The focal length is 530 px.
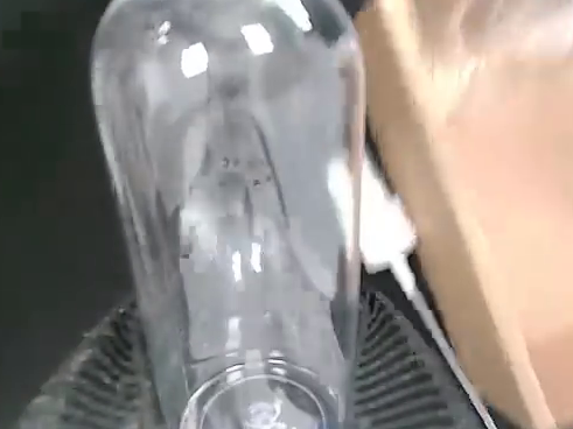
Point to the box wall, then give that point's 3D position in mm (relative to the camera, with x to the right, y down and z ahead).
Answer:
[516, 224], at (99, 4, 232)

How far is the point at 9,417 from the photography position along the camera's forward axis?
0.205m

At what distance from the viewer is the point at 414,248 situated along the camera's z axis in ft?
0.713

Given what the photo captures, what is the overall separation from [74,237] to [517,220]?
0.605 ft

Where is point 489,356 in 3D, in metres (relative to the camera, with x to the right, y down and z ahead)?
(0.071, 0.050, 0.186)

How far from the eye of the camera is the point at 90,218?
0.205m

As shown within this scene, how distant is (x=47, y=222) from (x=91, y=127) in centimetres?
4.0

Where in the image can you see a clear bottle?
(236, 212)

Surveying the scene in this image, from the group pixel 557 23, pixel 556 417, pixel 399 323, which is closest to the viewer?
pixel 399 323

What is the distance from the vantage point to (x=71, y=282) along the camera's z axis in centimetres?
20.6

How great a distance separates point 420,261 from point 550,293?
0.064 m

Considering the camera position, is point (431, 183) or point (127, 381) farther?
point (431, 183)

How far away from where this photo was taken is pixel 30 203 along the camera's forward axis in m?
0.202

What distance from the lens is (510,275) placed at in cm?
23.2

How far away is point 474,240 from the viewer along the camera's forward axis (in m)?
0.165

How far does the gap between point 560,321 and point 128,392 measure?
0.192 meters

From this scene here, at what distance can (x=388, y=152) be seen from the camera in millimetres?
202

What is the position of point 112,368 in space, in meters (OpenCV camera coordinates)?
(-0.042, 0.037, 0.126)

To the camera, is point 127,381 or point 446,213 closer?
point 127,381
